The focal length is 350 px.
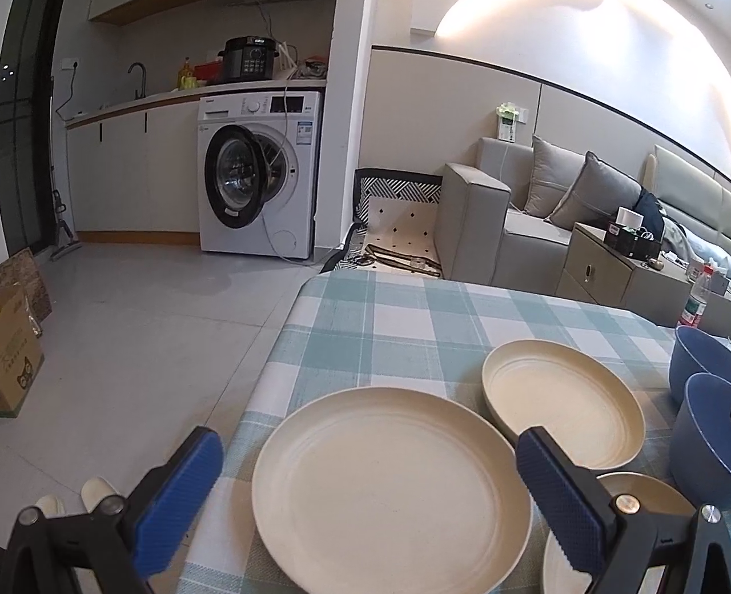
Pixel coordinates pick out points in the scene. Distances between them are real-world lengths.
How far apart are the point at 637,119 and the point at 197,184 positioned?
111.73 inches

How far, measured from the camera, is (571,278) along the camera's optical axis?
1.137 metres

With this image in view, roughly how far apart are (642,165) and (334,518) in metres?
2.725

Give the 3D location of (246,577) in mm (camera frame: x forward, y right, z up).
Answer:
(156, -76, -172)

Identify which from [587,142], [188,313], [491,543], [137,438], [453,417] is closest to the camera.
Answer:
[491,543]

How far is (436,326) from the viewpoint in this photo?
1.489 feet

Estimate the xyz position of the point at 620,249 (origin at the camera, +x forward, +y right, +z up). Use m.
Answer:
(0.849, 0.768, 0.162)

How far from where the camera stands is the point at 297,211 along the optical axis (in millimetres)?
1642

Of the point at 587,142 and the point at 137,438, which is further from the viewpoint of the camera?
the point at 587,142

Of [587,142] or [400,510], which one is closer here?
[400,510]

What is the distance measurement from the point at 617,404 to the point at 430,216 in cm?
194.9

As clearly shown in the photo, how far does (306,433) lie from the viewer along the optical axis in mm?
257

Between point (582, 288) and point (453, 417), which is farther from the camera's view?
point (582, 288)

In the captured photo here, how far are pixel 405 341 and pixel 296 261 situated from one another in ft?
4.744

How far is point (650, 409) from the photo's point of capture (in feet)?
1.054

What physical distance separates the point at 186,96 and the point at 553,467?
204.9 cm

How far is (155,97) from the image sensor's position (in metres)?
1.460

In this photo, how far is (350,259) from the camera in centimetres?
181.3

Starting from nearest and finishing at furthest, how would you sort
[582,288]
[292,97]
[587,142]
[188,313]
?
[582,288] → [188,313] → [292,97] → [587,142]

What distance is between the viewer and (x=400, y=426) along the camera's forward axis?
0.287m

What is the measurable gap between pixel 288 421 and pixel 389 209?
6.662 ft

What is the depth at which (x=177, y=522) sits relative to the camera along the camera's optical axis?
6.7cm

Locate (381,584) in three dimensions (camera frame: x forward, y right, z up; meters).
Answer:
(0.164, 0.010, -0.178)
